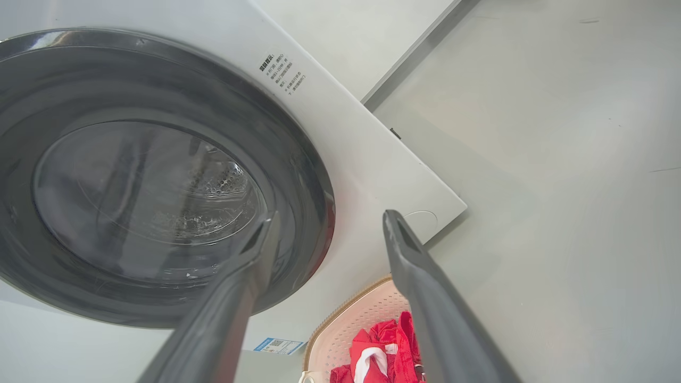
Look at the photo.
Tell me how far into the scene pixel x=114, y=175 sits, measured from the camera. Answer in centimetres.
36.6 centimetres.
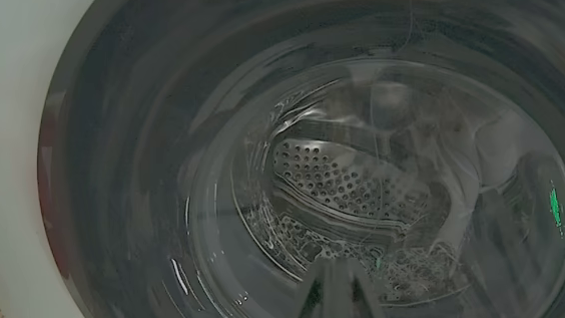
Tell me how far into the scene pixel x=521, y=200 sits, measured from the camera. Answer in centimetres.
34.9 centimetres.
